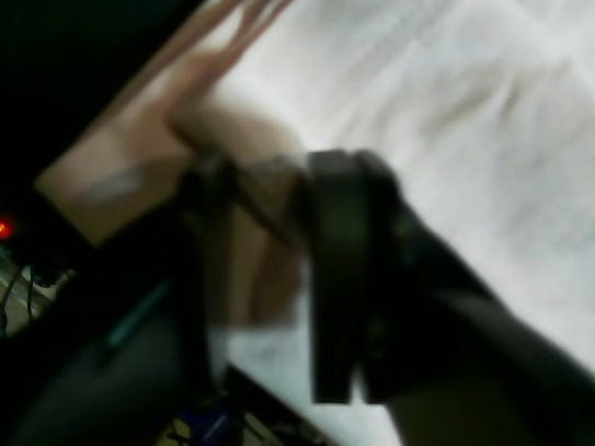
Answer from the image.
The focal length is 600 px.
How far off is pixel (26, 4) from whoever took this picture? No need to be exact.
12 centimeters
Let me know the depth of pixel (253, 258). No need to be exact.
12 centimeters
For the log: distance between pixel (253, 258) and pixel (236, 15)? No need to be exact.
5 centimeters
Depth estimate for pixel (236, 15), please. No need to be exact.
13 centimeters
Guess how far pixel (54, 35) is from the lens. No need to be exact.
12 centimeters
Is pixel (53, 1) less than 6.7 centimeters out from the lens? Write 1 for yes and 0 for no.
0
